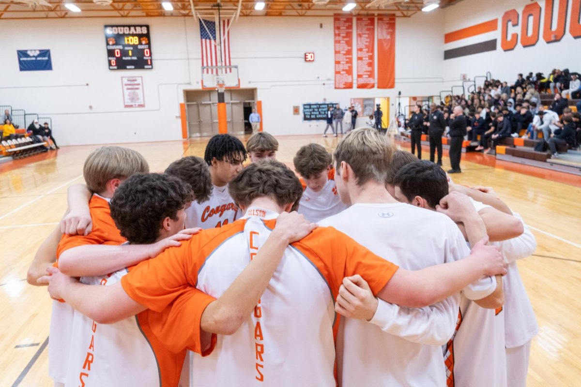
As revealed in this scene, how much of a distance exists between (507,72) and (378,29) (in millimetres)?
7366

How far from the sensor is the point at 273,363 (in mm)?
1232

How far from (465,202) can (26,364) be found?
3382 millimetres

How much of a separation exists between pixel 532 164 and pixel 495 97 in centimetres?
541

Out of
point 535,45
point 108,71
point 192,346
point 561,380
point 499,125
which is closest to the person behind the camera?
point 192,346

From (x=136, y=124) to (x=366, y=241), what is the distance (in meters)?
22.1

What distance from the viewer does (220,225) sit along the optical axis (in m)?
2.60

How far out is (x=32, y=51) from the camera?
1958cm

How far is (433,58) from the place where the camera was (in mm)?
22750

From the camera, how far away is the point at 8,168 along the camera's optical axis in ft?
44.6

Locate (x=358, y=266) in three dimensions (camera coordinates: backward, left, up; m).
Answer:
(-1.19, -0.21, -0.23)

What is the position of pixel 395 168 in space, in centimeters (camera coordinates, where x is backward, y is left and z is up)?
(-204, -55, 13)

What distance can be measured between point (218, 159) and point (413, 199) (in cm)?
150

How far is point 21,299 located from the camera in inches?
163

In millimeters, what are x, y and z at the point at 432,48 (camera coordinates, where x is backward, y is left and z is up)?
(-22672, -8311, 8538)

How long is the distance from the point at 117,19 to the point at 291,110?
10.2m

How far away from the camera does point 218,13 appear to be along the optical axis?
62.7 ft

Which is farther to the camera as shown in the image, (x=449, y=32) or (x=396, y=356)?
(x=449, y=32)

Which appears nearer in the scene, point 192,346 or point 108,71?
point 192,346

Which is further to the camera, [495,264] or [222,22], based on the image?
[222,22]

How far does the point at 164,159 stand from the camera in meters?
13.5

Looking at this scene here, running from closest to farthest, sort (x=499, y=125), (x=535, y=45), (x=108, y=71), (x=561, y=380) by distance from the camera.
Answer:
1. (x=561, y=380)
2. (x=499, y=125)
3. (x=535, y=45)
4. (x=108, y=71)

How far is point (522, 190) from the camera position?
8.11 m
